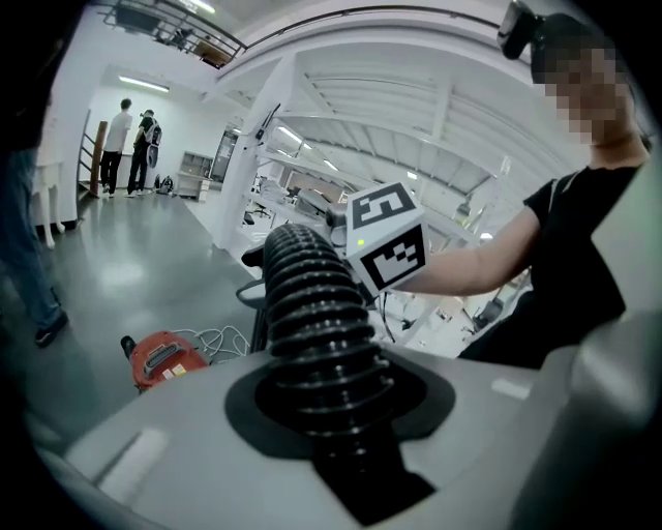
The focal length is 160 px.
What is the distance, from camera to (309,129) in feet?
4.356

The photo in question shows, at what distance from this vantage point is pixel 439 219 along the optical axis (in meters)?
0.811

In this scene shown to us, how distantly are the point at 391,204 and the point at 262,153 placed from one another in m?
1.730

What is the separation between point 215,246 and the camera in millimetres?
1609

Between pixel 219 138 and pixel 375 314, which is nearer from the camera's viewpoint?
pixel 375 314

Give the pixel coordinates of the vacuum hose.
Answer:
[309, 301]

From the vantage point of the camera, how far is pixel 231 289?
119.4 cm

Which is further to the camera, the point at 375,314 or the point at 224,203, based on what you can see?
the point at 224,203

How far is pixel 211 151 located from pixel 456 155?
557.5 centimetres

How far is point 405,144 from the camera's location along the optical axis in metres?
0.934

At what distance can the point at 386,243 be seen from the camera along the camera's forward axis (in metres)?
0.111

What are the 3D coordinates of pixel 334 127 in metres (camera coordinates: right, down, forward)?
(-0.013, -1.207, 1.118)

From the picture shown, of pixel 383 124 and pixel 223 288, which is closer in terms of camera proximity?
pixel 383 124

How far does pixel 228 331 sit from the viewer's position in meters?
0.859

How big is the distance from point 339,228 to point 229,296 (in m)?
1.335

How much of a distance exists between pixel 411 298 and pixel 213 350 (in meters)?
1.688

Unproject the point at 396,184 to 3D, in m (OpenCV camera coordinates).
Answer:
(0.061, -0.080, 0.141)

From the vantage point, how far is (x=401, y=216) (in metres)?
0.109
